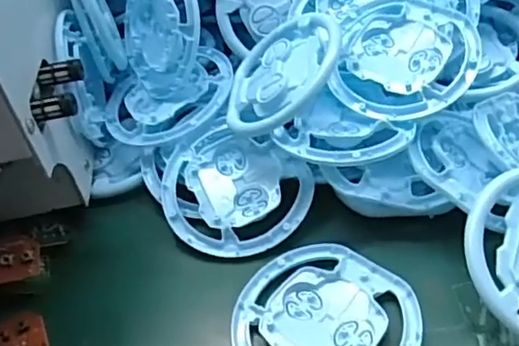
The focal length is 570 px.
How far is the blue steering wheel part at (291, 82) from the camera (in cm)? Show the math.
Endpoints: (333, 19), (229, 129)
Real size ~ 10.7 cm
Size in the image = sqrt((333 - 229)**2 + (129 - 19)**2) = 151 px
Depth = focal length * real size / size in the image = 570 * 10.7 / 151 = 40.4 cm
